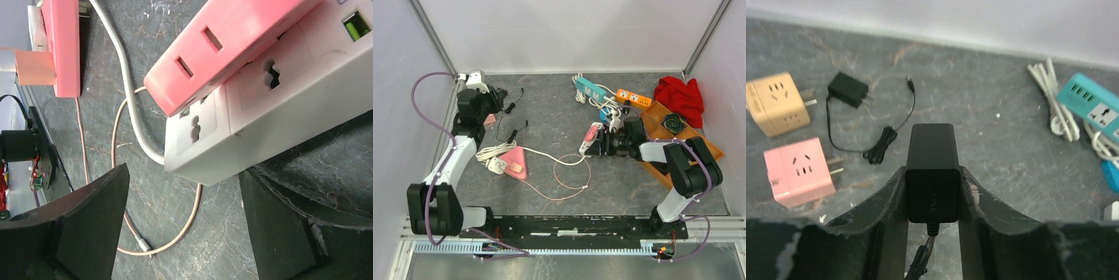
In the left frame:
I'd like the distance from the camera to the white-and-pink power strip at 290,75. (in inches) 3.7 inches
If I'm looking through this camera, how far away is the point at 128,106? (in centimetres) 25.3 centimetres
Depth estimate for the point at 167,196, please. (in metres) 0.223 metres
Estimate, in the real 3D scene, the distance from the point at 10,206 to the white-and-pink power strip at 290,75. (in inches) 39.6 inches
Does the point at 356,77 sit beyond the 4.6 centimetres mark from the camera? Yes
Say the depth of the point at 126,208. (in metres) 0.275 metres
